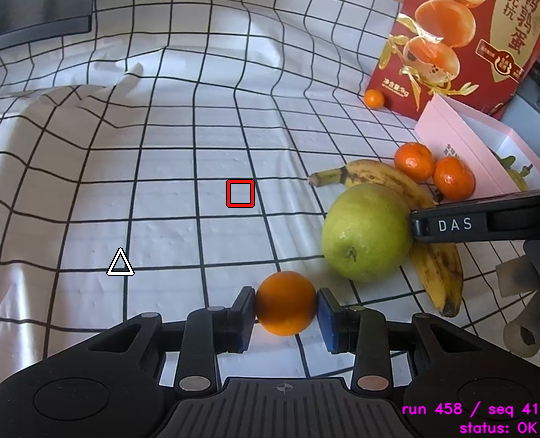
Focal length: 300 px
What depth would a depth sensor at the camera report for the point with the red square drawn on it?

About 22.5 cm.

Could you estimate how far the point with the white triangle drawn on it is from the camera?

About 16.6 cm.

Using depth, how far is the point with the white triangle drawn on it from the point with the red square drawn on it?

About 10.1 cm.

